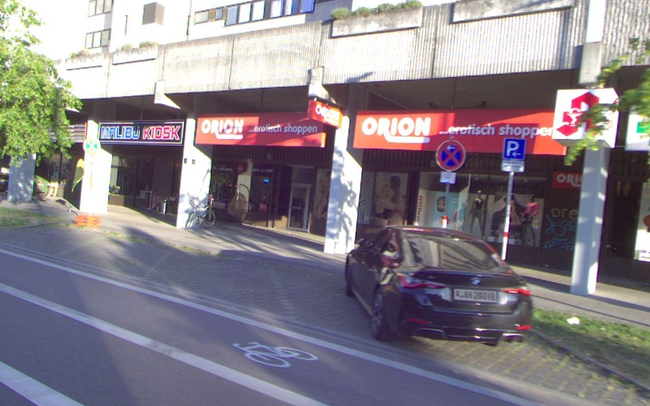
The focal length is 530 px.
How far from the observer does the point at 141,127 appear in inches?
905

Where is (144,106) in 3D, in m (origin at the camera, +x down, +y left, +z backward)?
(-4.43, 8.61, -25.24)

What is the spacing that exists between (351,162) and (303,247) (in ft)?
10.8

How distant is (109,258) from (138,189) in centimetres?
2470

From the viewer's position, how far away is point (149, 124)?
22.5m

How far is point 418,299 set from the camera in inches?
244

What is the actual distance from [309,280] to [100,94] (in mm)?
15061

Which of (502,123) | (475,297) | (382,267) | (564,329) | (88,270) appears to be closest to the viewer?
(475,297)

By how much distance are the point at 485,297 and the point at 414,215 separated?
49.3 feet

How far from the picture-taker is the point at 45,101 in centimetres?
1703

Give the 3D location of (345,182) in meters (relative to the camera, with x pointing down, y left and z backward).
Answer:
(-0.61, -0.62, -16.76)

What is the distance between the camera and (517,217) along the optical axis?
19.6 m

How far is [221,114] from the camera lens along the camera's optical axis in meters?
22.0

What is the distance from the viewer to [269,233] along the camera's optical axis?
75.6 ft

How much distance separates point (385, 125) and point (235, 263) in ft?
19.9

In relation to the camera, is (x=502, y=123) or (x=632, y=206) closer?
(x=502, y=123)

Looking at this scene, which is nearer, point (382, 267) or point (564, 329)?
point (382, 267)

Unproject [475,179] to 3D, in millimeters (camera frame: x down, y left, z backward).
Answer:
(-927, -6212, -22193)

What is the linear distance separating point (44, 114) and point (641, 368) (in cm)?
1714

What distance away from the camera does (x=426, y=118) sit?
49.5 ft

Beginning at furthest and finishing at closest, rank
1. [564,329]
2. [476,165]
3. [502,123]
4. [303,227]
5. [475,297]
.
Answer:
[303,227], [476,165], [502,123], [564,329], [475,297]

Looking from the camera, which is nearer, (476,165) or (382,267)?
(382,267)

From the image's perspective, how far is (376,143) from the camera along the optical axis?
1595cm
